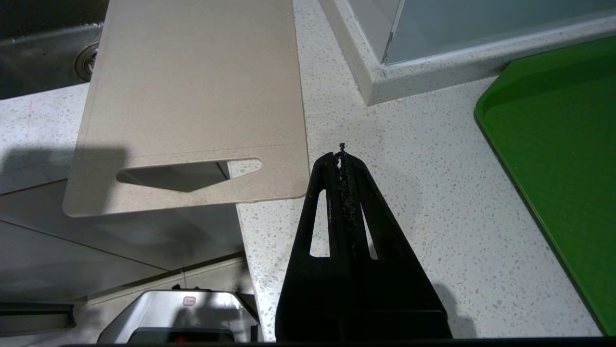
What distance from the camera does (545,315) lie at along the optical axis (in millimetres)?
274

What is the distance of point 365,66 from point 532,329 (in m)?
0.295

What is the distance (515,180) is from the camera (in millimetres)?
318

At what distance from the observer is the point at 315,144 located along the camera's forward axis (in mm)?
342

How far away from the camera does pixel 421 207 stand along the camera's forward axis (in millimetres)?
315

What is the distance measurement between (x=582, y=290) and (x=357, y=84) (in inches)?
11.82

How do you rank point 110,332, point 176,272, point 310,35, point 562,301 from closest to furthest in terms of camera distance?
1. point 562,301
2. point 310,35
3. point 110,332
4. point 176,272

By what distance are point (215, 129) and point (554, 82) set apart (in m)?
0.395

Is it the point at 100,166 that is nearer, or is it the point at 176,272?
the point at 100,166

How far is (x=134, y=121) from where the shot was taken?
33.6 cm

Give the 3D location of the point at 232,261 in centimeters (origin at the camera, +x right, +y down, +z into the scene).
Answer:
(-27.8, 31.7, 113.7)

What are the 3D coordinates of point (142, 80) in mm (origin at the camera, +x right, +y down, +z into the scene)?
(-193, -110, 359)

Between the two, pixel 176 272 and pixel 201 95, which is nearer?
pixel 201 95

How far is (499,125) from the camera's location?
0.350 meters

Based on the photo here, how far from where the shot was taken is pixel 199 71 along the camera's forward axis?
0.367 meters

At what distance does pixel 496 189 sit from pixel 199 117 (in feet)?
1.077

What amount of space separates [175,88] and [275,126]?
0.125 m

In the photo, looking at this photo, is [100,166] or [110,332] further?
[110,332]

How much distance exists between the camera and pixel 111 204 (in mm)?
306

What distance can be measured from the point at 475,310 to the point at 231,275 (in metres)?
0.976

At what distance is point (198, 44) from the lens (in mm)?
382

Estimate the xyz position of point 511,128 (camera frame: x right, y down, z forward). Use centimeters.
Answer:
(22.9, -5.3, 34.8)

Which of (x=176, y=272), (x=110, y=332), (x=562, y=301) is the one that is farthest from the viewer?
(x=176, y=272)
